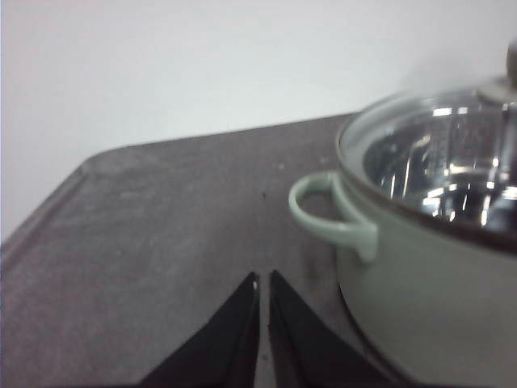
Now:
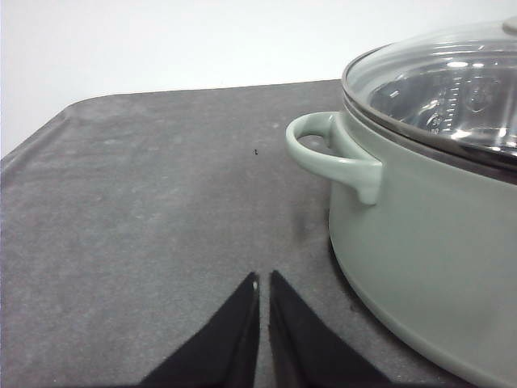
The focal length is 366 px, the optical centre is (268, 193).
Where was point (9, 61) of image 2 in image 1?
[27, 122]
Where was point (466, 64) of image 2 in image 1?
[452, 108]
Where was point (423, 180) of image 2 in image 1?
[413, 243]
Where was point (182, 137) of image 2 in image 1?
[193, 185]
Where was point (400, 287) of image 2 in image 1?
[405, 336]
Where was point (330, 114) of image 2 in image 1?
[329, 174]
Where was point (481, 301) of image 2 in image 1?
[476, 350]
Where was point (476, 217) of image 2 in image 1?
[462, 276]
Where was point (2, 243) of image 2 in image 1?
[32, 304]
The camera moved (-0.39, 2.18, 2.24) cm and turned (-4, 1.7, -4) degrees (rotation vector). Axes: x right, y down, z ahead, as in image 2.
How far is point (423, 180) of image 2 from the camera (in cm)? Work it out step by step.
Match in image 1: (413, 243)
Lens distortion: small
With the camera's turn undone = (413, 243) rotated by (4, -1.7, 4) degrees = (397, 226)
Shift in y = 226 - 180 = 46 px
Pixels from centre = 226 - 193 = 33 px
Depth = (focal length × move down - pixels from centre × move ahead) / shift = (366 × 2.18 - 33 × 2.24) / 46 = (797.88 - 73.92) / 46 = 723.96 / 46 = 15.7 cm
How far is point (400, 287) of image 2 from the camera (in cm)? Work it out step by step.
Match in image 1: (405, 336)
Lens distortion: small
With the camera's turn undone = (405, 336) rotated by (4, -1.7, 4) degrees = (380, 314)
Shift in y = 314 - 287 = 27 px
Pixels from centre = 314 - 193 = 121 px
Depth = (focal length × move down - pixels from centre × move ahead) / shift = (366 × 2.18 - 121 × 2.24) / 27 = (797.88 - 271.04) / 27 = 526.84 / 27 = 19.5 cm
